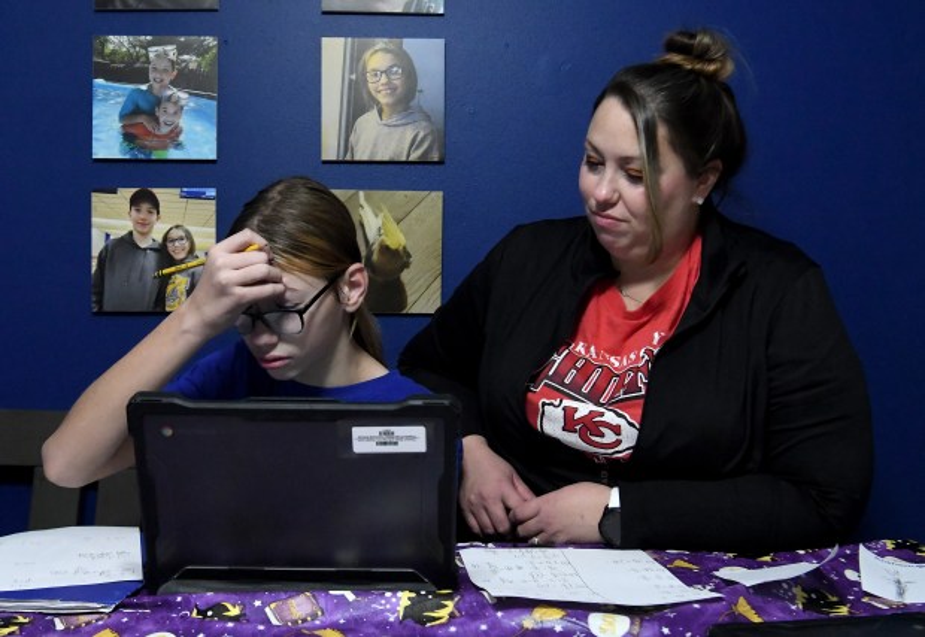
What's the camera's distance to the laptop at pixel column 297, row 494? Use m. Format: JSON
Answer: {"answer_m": 1.27}
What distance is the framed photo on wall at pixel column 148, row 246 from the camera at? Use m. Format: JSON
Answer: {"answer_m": 2.16}
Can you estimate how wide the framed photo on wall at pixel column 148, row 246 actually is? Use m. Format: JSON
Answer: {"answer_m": 0.21}
